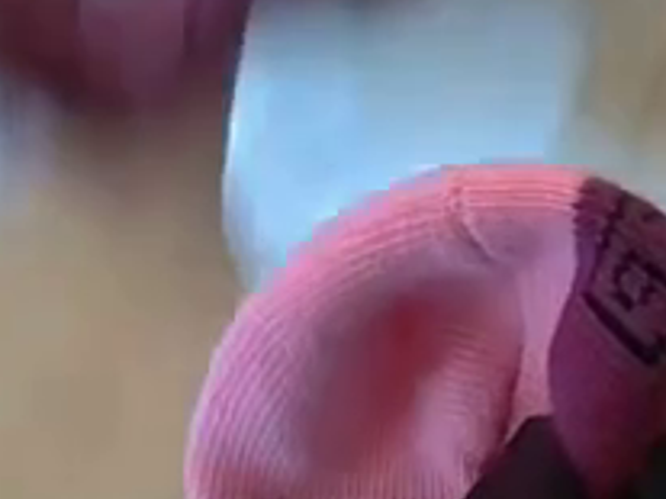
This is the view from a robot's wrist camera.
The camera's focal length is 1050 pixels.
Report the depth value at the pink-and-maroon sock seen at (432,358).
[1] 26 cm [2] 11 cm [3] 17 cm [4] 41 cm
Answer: [2] 11 cm
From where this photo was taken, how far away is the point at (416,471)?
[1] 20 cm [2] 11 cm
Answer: [2] 11 cm
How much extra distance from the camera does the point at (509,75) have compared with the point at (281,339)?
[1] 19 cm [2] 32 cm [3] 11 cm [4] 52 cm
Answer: [1] 19 cm
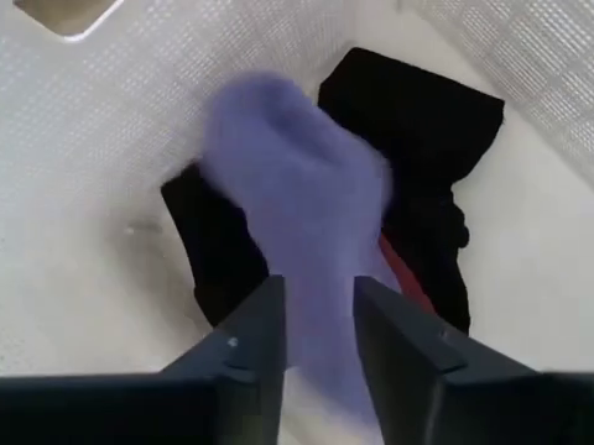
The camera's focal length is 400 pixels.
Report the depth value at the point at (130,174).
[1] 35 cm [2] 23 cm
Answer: [2] 23 cm
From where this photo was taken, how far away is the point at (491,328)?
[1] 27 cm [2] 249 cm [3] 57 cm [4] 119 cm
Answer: [1] 27 cm
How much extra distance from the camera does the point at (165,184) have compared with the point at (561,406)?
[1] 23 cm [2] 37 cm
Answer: [1] 23 cm
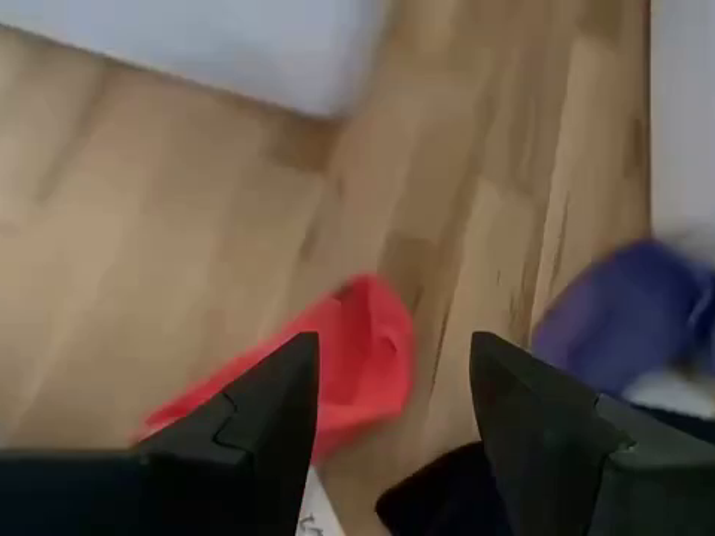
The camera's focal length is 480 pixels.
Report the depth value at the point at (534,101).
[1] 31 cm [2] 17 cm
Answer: [1] 31 cm
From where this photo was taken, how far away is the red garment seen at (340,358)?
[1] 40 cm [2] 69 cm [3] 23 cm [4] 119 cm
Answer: [3] 23 cm
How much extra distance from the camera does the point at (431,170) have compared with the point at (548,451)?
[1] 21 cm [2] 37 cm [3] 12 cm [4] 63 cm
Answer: [1] 21 cm
